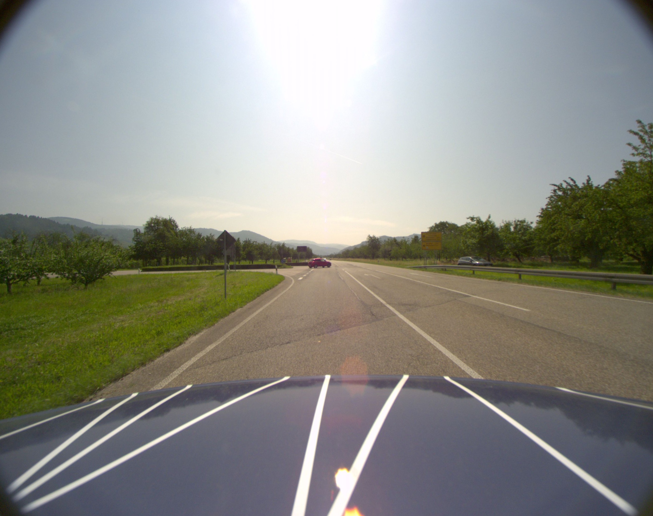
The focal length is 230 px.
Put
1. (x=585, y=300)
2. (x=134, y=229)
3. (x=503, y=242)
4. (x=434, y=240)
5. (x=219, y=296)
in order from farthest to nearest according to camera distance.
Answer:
(x=134, y=229) → (x=503, y=242) → (x=434, y=240) → (x=219, y=296) → (x=585, y=300)

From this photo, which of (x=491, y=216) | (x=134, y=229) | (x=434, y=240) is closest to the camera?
(x=434, y=240)

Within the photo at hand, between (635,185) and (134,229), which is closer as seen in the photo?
(635,185)

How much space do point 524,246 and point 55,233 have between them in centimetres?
11446

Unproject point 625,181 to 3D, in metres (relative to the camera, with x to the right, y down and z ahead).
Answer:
(16.42, -4.17, 12.56)

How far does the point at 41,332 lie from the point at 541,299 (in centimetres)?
1601

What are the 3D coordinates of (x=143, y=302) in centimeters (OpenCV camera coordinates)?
(-864, 212, 1093)

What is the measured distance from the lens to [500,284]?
1255cm

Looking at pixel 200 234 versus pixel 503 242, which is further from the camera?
pixel 200 234

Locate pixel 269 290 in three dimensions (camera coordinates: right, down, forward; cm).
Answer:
(-297, 170, 1213)

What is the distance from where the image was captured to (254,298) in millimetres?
9465

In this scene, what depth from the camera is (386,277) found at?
18.4 metres

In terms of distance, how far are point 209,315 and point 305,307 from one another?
9.80 ft

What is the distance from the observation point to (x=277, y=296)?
34.1 feet

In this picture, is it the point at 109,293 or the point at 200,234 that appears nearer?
the point at 109,293

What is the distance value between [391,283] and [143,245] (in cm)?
6453

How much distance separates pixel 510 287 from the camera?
11.2 metres

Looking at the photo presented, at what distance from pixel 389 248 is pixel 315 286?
5857 cm

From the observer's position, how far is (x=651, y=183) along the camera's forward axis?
37.3ft

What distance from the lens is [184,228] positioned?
264ft

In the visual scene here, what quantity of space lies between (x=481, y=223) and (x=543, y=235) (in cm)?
597

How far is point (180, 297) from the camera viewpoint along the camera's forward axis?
12.2 m

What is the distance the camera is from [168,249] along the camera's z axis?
60.5 meters
